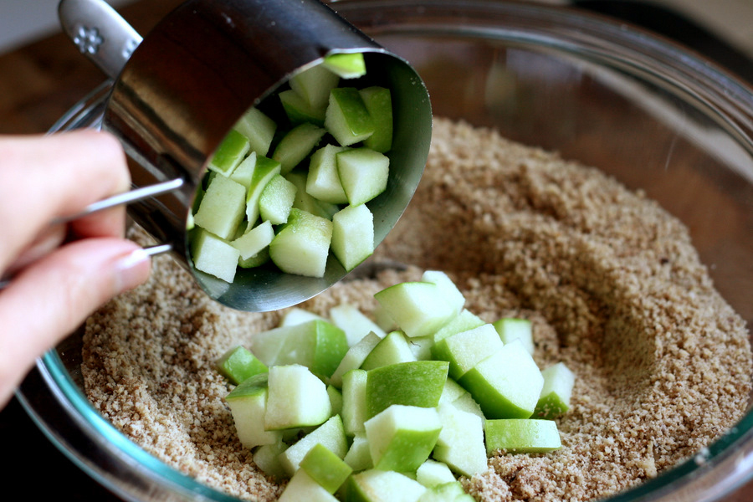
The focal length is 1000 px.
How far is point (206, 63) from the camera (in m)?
0.237
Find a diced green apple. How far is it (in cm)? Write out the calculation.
Position in the image: (302, 346)
Edge pixels: (249, 345), (347, 347)
Size in pixels = √((347 − 249)² + (347 − 345)²) = 98 px
Actual size ≈ 2.7 cm
Depth = focal length × actual size / size in pixels = 1000 × 2.7 / 98 = 27.6 cm
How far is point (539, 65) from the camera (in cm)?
32.7
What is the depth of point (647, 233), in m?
0.301
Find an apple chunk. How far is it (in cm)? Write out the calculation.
Position in the image: (505, 382)
Edge pixels: (473, 396), (538, 370)
Size in pixels = √((538 − 473)² + (396 − 370)²) = 70 px
Actual size ≈ 1.8 cm
Depth = focal length × actual size / size in pixels = 1000 × 1.8 / 70 = 25.7 cm
